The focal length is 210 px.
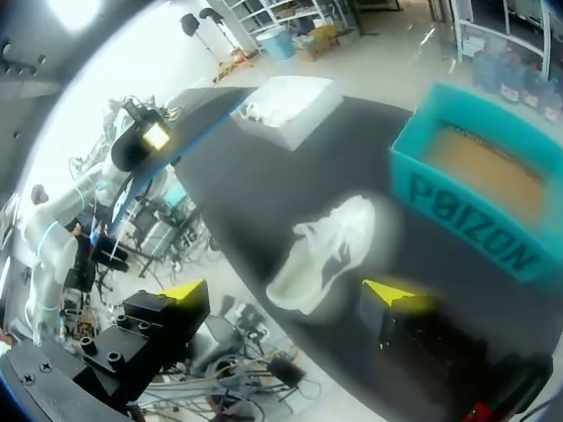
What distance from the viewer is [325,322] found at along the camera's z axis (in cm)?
40.0

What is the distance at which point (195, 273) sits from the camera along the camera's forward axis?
1.722m

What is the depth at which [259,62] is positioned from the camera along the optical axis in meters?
3.666

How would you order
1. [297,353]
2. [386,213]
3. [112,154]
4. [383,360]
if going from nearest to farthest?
[112,154] → [383,360] → [386,213] → [297,353]

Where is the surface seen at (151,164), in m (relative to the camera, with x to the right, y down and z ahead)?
(-0.152, -0.054, 0.212)

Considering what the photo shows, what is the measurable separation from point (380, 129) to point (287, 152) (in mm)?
314

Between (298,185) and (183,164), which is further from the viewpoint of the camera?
(183,164)

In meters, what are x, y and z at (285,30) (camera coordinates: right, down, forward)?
(0.038, -3.099, 2.704)

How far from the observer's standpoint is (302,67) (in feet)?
8.704

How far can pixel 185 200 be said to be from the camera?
84.39 inches

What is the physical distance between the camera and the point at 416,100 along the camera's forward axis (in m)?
1.442

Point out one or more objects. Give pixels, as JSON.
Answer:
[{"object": "shoebox", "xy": [486, 188]}]

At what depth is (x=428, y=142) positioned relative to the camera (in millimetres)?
443

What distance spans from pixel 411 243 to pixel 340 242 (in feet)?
0.536

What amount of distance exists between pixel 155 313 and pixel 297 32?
4639 millimetres

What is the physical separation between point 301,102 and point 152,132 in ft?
1.746

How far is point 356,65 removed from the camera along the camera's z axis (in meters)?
2.081

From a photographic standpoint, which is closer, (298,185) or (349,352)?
(349,352)
